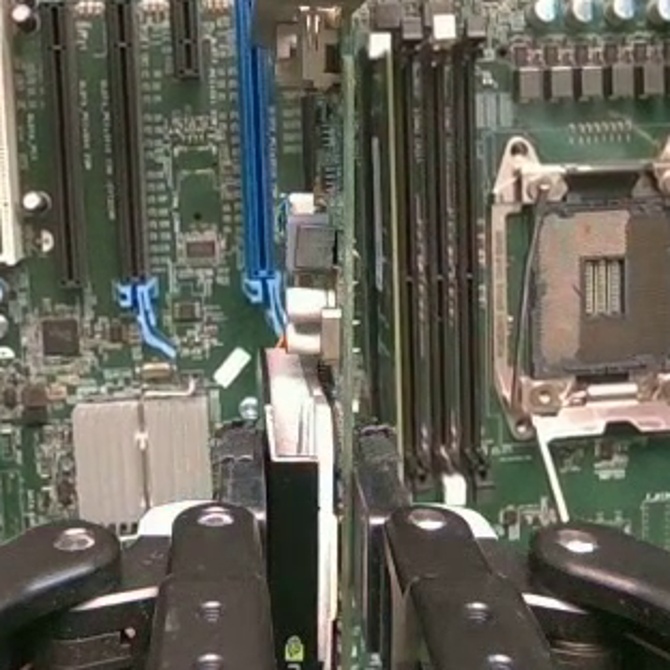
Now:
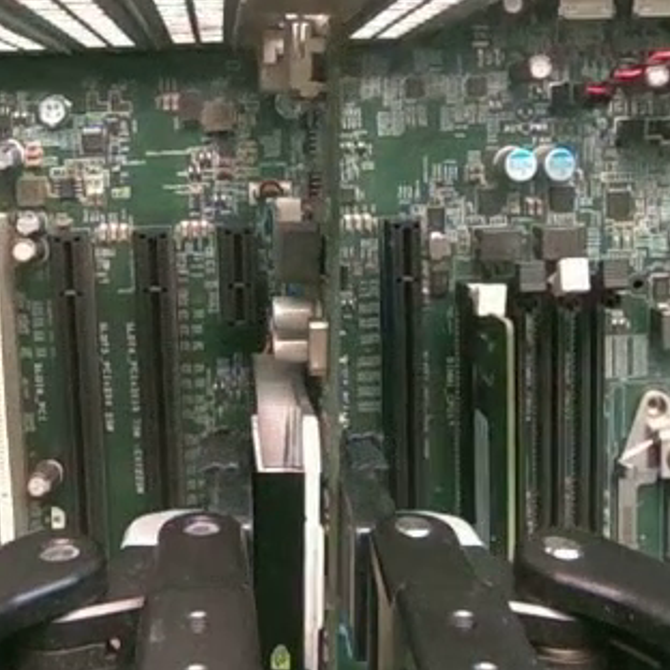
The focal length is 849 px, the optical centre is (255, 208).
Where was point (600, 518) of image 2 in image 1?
[475, 242]
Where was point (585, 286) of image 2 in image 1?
[452, 35]
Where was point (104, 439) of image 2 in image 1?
[83, 174]
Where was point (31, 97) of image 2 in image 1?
out of view
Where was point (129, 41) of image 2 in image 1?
out of view
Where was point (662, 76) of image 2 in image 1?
out of view
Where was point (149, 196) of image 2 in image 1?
out of view
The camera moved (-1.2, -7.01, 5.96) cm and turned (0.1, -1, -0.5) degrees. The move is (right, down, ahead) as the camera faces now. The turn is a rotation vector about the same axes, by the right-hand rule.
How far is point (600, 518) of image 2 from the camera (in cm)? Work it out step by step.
In image 1: (475, 242)
Lens distortion: small
Without the rotation = (475, 242) rotated by (-0.1, 1, 0.5) degrees = (491, 246)
Parallax in y = 246 - 518 = -272 px
Pixels from centre = 246 - 208 = 38 px
Depth = (focal length * move down - pixels from centre * move ahead) / parallax = (849 * (-7.01) - 38 * 5.96) / (-272) = (-5951.49 - 226.48) / (-272) = -6177.97 / (-272) = 22.7 cm
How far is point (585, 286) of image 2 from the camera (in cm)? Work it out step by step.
In image 1: (452, 35)
Lens distortion: small
Without the rotation = (452, 35) rotated by (-0.1, 1, 0.5) degrees = (469, 38)
Parallax in y = 38 - 286 = -248 px
Pixels from centre = 38 - 208 = -170 px
Depth = (focal length * move down - pixels from centre * move ahead) / parallax = (849 * (-7.01) - (-170) * 5.96) / (-248) = (-5951.49 - (-1013.2)) / (-248) = -4938.29 / (-248) = 19.9 cm
